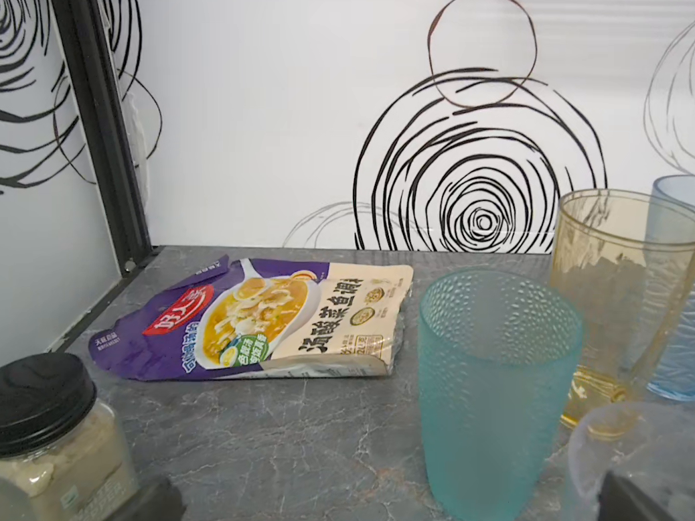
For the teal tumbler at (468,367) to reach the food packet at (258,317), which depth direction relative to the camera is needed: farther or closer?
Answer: farther
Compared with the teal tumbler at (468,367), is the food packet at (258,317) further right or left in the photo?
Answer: left
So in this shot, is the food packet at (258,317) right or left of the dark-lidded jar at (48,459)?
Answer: right
